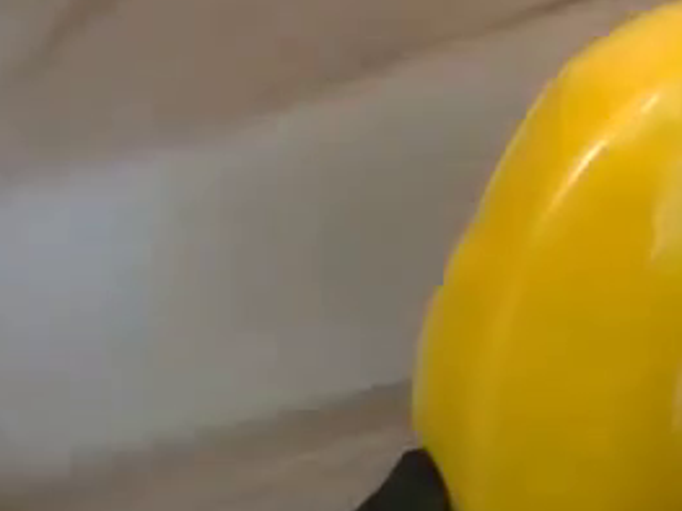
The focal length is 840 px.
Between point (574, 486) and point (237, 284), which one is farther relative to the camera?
point (237, 284)

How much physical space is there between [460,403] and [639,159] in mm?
30

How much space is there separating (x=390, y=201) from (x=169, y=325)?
3.8 centimetres

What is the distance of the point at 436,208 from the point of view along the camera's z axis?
0.382ft

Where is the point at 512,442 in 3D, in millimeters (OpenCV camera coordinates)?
(16, 18, 78)

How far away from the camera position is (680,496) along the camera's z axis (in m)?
0.078

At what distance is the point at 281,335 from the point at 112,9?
0.158ft

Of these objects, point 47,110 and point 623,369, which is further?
point 47,110

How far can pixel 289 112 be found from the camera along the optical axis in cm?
11.7

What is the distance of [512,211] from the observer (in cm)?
8.0

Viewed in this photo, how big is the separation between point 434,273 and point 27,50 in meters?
0.061

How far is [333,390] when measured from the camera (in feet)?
0.418

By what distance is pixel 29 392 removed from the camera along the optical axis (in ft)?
0.450

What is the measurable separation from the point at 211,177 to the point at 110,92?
1.7 centimetres

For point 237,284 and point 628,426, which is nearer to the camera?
point 628,426

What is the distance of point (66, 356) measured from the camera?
134 millimetres

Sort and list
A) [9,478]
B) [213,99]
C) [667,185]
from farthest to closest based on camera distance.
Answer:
[9,478]
[213,99]
[667,185]

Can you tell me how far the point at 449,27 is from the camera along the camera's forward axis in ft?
0.360

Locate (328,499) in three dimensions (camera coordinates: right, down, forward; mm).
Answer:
(-2, 39, 133)

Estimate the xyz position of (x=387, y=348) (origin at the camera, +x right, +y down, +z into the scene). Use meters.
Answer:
(0.007, 0.014, 0.124)

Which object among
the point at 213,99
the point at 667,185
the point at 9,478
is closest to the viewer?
the point at 667,185

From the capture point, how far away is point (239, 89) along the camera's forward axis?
11.8 cm

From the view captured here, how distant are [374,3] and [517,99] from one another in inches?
0.85
